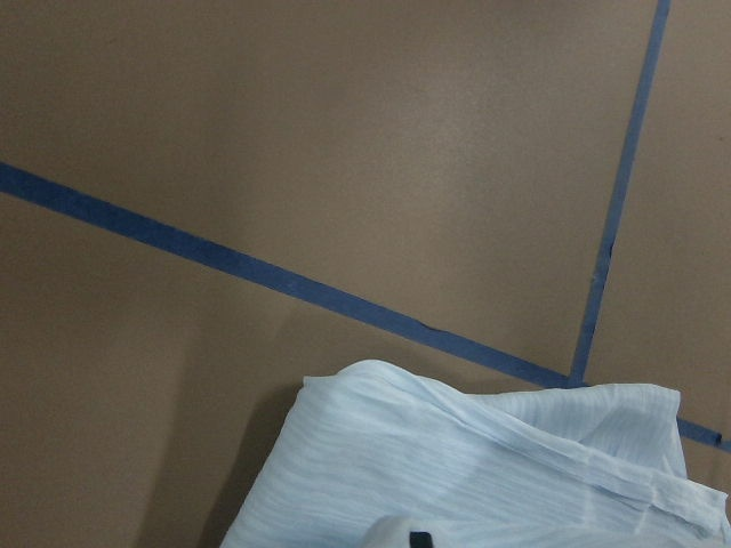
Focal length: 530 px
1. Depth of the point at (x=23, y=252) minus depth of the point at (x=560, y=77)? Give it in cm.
-9.9
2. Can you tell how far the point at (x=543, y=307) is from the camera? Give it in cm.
27.8
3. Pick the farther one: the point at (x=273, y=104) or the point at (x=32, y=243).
point at (x=273, y=104)
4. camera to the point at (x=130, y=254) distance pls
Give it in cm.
20.3
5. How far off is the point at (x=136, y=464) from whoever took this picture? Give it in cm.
20.1
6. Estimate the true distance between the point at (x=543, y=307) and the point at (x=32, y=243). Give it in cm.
23.1
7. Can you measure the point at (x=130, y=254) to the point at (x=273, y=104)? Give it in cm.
8.5
